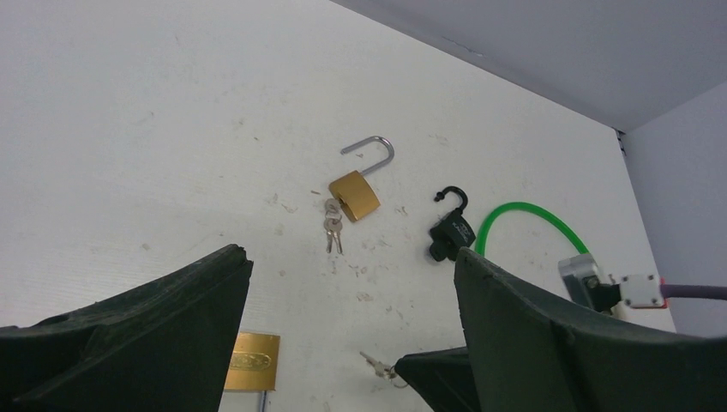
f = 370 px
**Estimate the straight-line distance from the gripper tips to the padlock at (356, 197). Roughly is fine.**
32 centimetres

